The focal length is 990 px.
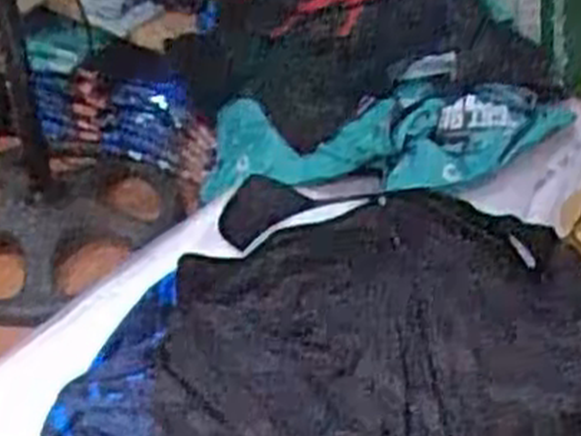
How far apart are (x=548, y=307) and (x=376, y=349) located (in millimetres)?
223

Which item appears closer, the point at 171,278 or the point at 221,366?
the point at 221,366

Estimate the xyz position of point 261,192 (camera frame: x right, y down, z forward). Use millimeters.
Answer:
(-47, -41, 1606)

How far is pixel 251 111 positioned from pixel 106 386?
682 millimetres

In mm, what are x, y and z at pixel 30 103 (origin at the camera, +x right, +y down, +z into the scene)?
(-540, -237, 2051)

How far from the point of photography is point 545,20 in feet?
5.321

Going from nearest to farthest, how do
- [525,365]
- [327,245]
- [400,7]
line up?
1. [525,365]
2. [327,245]
3. [400,7]

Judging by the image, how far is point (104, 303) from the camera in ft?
5.243

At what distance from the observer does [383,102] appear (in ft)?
5.229

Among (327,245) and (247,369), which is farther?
(327,245)

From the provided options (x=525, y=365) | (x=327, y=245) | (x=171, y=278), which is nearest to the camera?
(x=525, y=365)

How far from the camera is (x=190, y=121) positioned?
74.20 inches

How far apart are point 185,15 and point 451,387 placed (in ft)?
3.550

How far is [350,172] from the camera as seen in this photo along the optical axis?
63.03 inches

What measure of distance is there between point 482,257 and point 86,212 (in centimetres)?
84.5

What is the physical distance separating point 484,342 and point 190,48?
2.974 feet

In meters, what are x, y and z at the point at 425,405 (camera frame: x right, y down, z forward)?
(0.155, 0.214, 1.138)

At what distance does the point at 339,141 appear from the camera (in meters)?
1.573

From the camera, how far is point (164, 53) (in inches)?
75.87

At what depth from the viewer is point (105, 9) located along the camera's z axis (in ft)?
6.700

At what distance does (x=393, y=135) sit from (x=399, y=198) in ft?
0.578

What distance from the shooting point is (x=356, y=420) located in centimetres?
114.2
